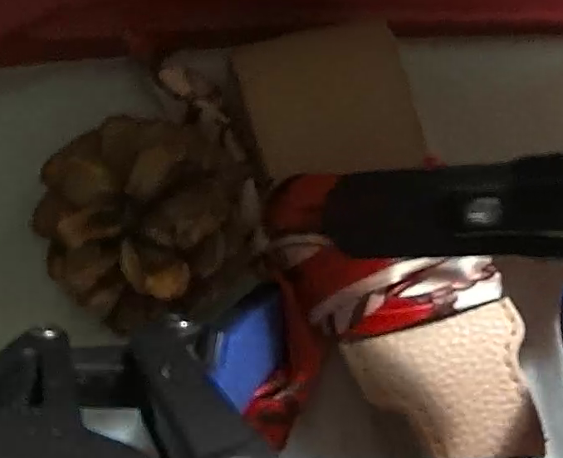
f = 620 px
Input: depth from camera for the point at (467, 309)
Output: About 140mm.
Input: Along the viewing direction, how far away is the point at (7, 268)?
Output: About 157mm.
Input: For the point at (190, 238) and the point at (423, 87), which is farther from the camera?
Output: The point at (423, 87).
Input: Estimate depth: the point at (484, 82).
Output: About 197mm.
Input: Distance, the point at (381, 392) to the point at (7, 268)?
Output: About 102mm.
Input: For this image, determine the depth of the point at (381, 392).
Output: About 140mm.
Input: Estimate the camera's range to the point at (496, 35).
Output: About 202mm.
